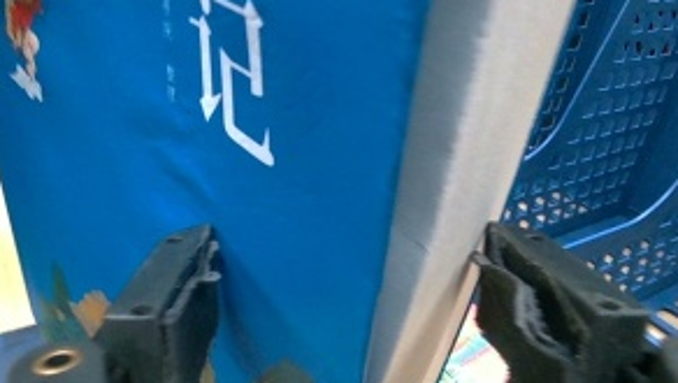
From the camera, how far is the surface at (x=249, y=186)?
about 8.1 centimeters
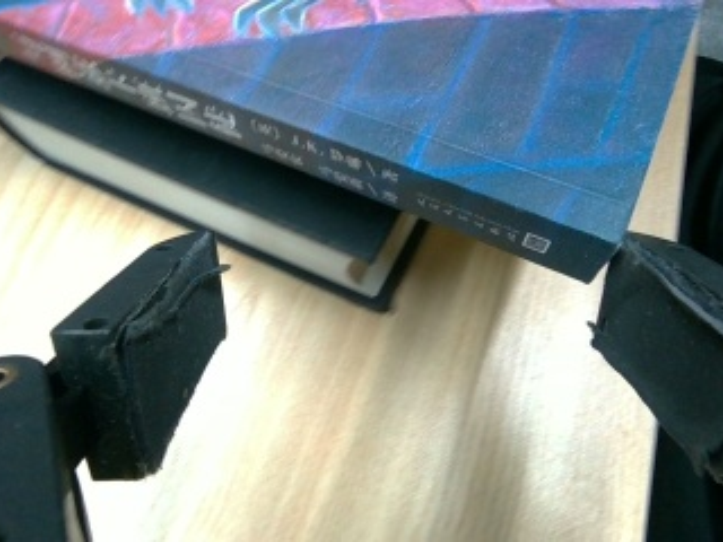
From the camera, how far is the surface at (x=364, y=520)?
about 12.9 centimeters
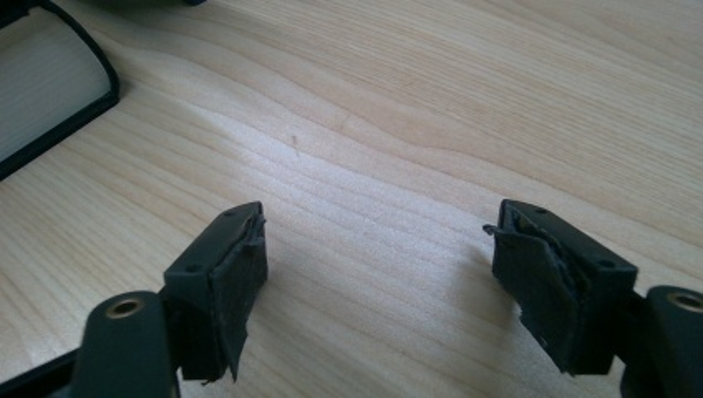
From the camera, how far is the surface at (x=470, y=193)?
about 12.0 centimeters
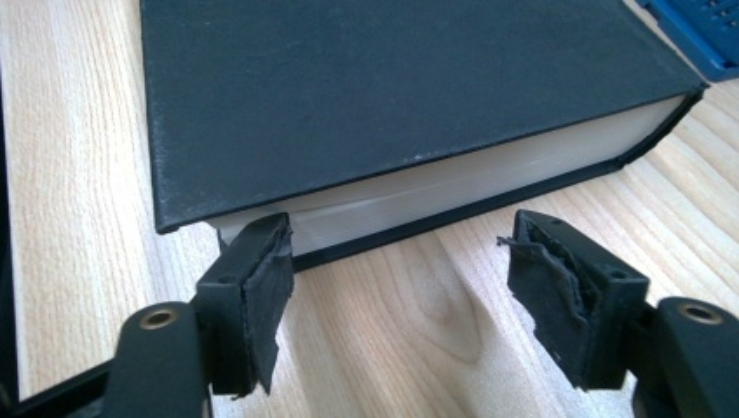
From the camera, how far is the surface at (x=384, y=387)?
about 10.5 centimeters
